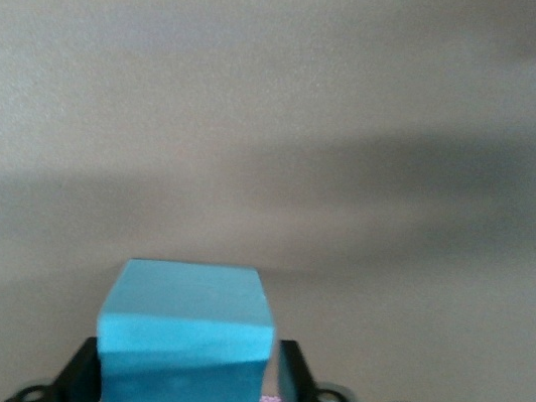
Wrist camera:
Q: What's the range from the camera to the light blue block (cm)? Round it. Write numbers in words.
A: thirteen centimetres
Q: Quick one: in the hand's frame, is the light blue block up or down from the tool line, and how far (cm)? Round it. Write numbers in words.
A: up by three centimetres
